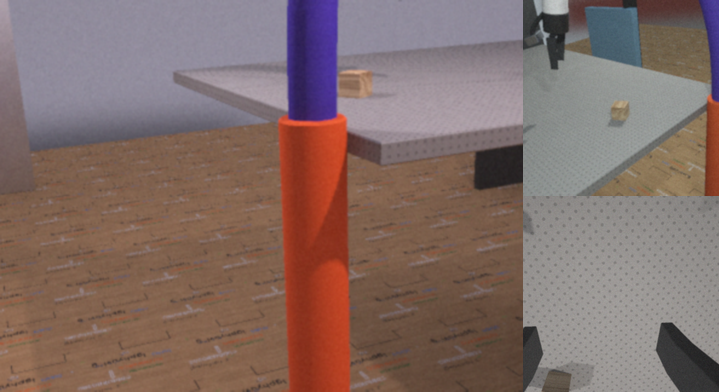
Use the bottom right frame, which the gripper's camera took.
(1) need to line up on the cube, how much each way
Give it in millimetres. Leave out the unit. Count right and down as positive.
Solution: (-72, +182)
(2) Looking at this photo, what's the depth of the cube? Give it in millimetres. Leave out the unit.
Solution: 247
